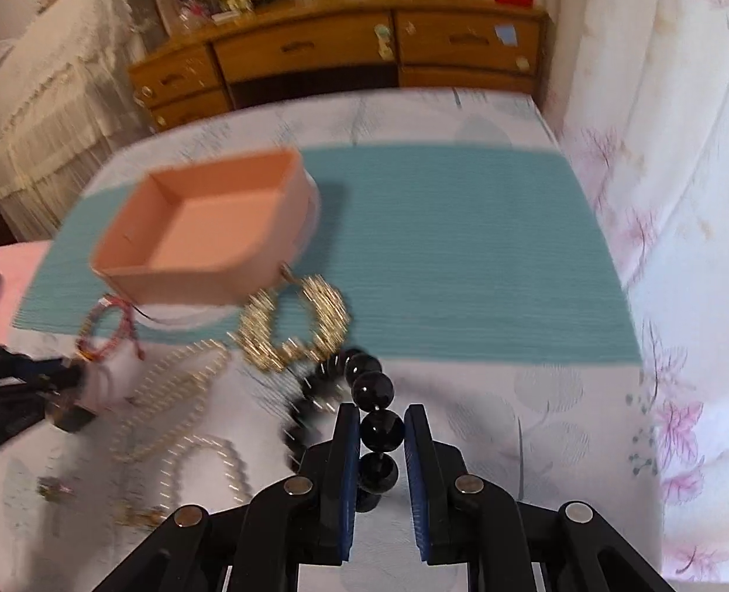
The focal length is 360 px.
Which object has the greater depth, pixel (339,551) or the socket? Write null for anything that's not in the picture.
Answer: null
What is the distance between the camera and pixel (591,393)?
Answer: Approx. 17.5cm.
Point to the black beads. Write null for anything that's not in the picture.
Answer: (364,390)
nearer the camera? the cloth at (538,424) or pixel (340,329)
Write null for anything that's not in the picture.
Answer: The cloth at (538,424).
